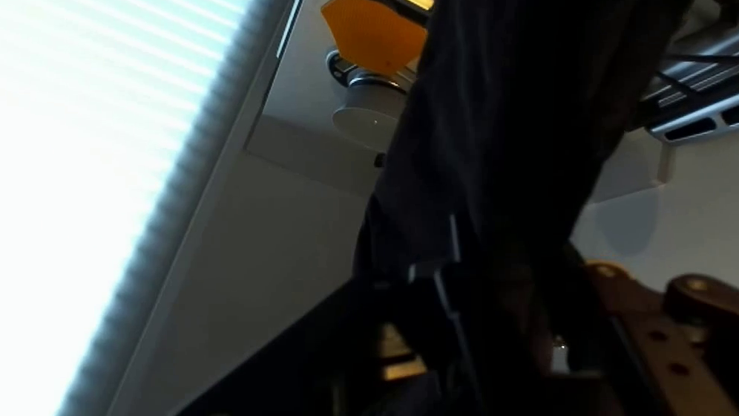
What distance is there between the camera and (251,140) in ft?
4.32

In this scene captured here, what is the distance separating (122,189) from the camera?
1.25m

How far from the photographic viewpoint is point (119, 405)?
1126mm

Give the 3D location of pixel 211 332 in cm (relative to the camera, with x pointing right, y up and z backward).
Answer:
(-34.3, -27.0, -121.7)

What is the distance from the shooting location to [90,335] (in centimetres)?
117.5

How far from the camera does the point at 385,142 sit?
1085 millimetres

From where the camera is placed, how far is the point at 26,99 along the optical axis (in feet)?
4.02

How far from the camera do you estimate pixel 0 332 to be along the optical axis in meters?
1.14

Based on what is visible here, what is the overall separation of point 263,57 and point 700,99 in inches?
40.38

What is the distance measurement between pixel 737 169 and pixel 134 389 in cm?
115.0

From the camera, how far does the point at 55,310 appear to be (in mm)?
1168

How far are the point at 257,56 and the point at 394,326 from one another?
1.40 metres

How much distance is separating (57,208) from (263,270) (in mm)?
449

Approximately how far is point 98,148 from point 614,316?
52.25 inches

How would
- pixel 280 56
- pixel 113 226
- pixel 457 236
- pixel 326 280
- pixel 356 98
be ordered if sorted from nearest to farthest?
pixel 457 236 < pixel 356 98 < pixel 280 56 < pixel 113 226 < pixel 326 280

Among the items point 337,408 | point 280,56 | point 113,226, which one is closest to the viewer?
point 337,408

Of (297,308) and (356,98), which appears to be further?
(297,308)

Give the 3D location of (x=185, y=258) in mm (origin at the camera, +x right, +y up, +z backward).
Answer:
(-395, -109, -1208)

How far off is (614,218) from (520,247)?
899mm

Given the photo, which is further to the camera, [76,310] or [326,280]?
[326,280]

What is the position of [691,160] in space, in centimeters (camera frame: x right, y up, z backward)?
(50.5, 7.4, -82.3)

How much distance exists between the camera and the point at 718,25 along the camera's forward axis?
0.64 metres
